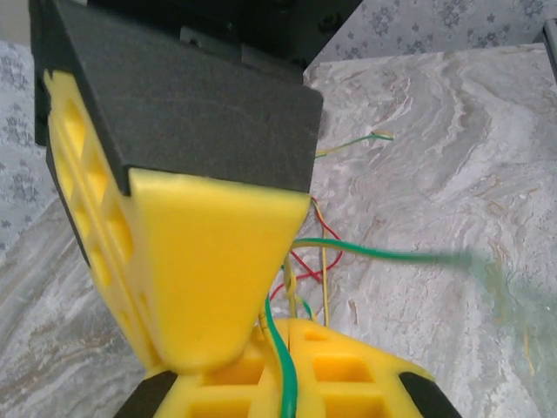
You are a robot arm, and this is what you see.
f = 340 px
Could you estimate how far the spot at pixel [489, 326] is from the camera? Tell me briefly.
Measured from the camera, the spot at pixel [489, 326] is 26.7 centimeters away.

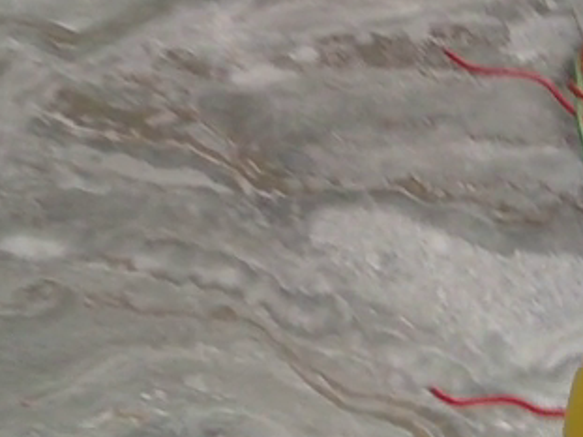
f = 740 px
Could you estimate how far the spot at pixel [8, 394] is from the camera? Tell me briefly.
Measured from the camera, the spot at pixel [8, 394] is 32.1 centimeters away.

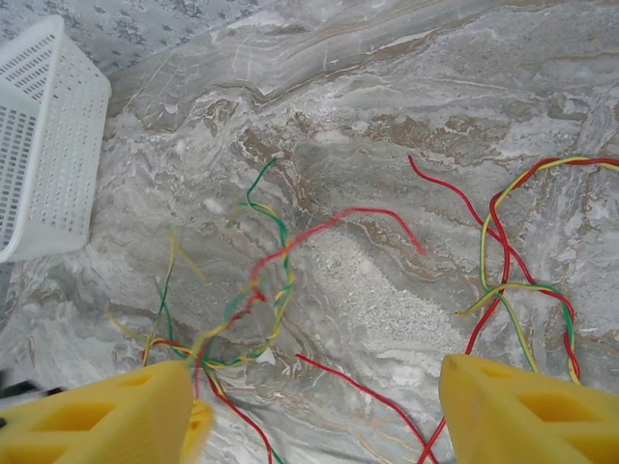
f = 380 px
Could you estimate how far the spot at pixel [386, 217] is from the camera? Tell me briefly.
Measured from the camera, the spot at pixel [386, 217] is 32.7 centimeters away.

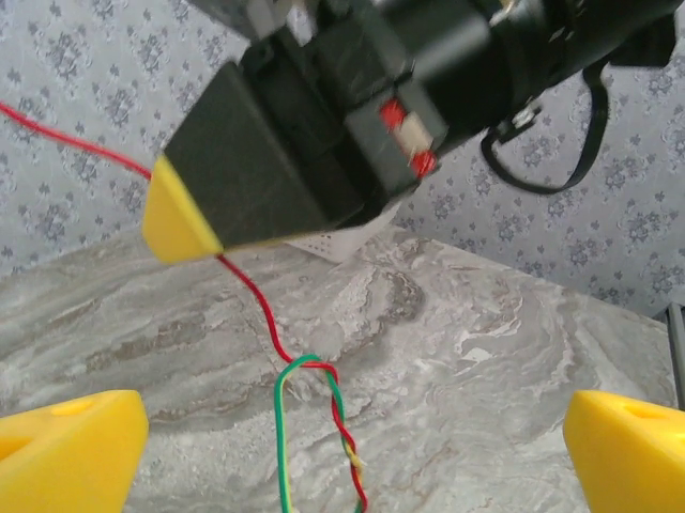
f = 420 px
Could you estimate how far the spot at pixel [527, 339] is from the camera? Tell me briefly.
Measured from the camera, the spot at pixel [527, 339] is 50.0 centimeters away.

